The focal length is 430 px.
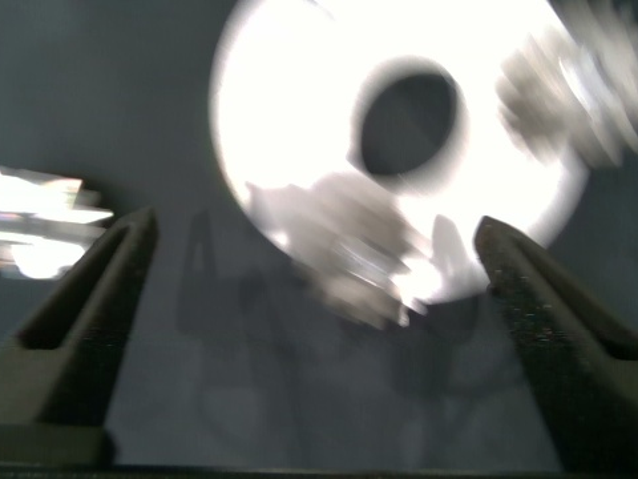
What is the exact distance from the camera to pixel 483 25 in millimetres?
166

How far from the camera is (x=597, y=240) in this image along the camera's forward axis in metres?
0.187

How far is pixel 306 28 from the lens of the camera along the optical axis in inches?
6.43

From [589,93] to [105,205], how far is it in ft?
0.647

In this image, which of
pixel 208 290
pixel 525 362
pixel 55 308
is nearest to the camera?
pixel 55 308

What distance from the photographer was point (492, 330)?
0.190 m

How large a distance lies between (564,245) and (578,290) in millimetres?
102

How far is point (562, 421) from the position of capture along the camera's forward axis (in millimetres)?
88

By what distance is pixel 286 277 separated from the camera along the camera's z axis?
18.1 centimetres

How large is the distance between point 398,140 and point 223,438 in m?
0.149

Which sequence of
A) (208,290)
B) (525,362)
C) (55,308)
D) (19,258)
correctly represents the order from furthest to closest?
1. (208,290)
2. (19,258)
3. (525,362)
4. (55,308)

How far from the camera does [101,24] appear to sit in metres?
0.161

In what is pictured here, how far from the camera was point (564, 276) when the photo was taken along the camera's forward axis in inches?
3.92

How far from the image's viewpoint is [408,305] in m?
0.186

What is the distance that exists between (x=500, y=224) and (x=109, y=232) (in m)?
0.101

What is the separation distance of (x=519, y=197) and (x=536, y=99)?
0.124 feet

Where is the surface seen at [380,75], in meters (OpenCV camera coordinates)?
(0.023, -0.064, 0.170)

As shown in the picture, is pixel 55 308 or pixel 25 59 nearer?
pixel 55 308

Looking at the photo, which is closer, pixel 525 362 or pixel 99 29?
pixel 525 362

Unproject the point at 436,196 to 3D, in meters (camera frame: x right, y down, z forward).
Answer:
(0.046, -0.017, 0.176)

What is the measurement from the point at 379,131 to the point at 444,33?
43 mm

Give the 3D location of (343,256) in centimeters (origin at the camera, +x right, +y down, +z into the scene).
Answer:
(0.9, 0.7, 17.6)
